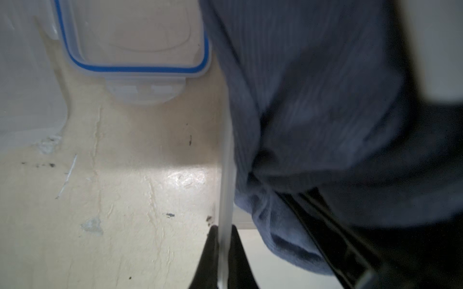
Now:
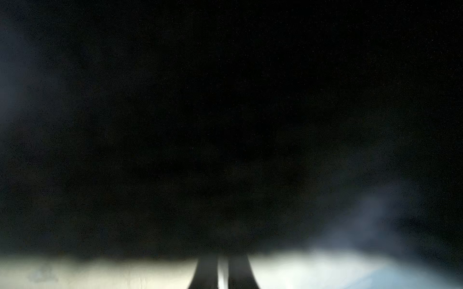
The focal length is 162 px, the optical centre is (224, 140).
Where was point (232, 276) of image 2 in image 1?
on the gripper
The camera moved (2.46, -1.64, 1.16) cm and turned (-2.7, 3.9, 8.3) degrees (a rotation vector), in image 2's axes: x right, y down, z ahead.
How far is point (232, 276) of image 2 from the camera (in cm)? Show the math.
Match in image 1: it moves with the camera, so can't triangulate
Depth ~ 6.2 cm
